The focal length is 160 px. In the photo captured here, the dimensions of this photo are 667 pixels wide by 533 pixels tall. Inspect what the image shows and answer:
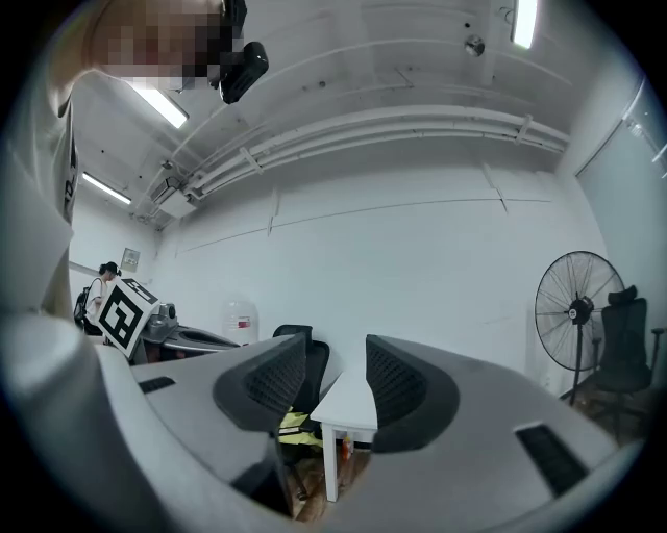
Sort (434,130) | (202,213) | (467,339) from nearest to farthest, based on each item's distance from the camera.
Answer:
(467,339) < (434,130) < (202,213)

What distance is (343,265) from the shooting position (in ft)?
4.23

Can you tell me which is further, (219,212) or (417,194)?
(219,212)

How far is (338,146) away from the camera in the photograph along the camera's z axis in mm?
1264

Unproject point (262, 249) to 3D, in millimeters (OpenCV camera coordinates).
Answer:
(-790, -145, 1597)

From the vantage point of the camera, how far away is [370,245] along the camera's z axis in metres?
1.27

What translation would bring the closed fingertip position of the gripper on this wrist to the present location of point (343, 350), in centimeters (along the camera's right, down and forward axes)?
(6.7, 61.9, 100.7)

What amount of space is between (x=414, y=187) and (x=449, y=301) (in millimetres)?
1030

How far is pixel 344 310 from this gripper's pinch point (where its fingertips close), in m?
1.14

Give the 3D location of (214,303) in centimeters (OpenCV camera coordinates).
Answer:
(-149.4, 50.2, 162.5)

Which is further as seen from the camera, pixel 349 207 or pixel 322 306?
pixel 349 207

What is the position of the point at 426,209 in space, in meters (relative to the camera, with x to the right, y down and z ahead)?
(0.784, -0.457, 1.206)

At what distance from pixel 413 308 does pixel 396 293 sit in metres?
0.17

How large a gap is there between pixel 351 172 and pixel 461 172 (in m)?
1.13

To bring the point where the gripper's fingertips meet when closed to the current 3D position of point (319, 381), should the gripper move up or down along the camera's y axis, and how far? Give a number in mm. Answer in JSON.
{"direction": "down", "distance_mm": 776}

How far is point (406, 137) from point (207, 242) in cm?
282.6

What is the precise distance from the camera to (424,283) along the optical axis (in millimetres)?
1072

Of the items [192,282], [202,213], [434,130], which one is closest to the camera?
[434,130]

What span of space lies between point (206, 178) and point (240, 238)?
3.000ft

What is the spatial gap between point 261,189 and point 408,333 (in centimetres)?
230.2

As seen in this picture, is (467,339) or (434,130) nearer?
(467,339)

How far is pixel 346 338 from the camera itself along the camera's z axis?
113.0 cm

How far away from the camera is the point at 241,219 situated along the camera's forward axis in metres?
1.85

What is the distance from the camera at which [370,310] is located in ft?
3.73

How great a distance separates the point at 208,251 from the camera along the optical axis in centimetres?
191.4

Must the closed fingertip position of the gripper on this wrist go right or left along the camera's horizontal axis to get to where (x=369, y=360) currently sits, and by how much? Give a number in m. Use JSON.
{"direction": "right", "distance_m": 0.031}

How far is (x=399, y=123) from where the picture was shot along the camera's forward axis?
1013 mm
